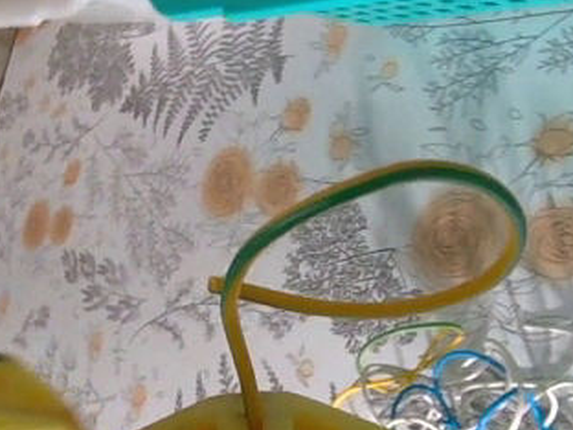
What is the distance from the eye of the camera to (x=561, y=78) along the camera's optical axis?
0.273 m

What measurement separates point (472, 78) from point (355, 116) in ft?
0.202

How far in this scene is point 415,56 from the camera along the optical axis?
12.69 inches

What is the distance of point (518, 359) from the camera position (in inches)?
10.35

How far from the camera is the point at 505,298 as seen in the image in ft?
0.889

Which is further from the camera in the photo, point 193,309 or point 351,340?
point 193,309

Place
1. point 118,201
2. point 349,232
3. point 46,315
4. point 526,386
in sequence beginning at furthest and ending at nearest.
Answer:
point 46,315 > point 118,201 > point 349,232 > point 526,386

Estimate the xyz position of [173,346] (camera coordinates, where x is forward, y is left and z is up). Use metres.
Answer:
(0.395, 0.062, -0.071)

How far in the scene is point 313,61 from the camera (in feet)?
1.205

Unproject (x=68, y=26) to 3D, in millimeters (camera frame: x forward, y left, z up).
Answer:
(579, 182, 157)

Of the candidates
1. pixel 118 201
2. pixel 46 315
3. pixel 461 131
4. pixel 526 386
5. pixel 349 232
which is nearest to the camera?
pixel 526 386

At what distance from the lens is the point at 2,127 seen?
2.051 feet

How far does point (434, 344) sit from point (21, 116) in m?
0.450

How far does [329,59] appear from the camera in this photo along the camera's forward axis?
0.359 m

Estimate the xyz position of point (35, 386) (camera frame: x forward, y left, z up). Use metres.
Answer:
(0.152, 0.053, -0.036)

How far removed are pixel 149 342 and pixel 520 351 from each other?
21.9cm

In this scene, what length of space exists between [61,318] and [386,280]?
0.869 ft

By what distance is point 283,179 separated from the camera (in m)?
0.364

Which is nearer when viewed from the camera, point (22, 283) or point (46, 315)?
point (46, 315)

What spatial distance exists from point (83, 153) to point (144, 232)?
0.359ft

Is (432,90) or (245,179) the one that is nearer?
(432,90)

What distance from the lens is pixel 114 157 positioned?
1.584ft

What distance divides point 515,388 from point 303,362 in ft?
0.337
